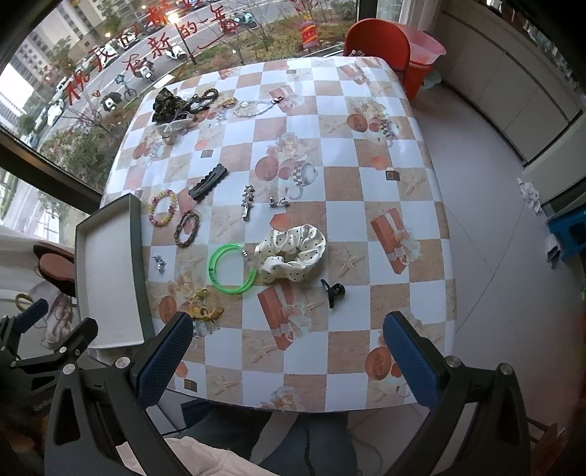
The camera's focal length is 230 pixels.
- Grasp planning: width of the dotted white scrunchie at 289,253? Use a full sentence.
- Edge to edge, the dotted white scrunchie at 289,253 spans 9.7 centimetres.
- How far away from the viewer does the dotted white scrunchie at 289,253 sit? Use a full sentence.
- The estimated depth of the dotted white scrunchie at 289,253 from the camera is 31.9 centimetres.
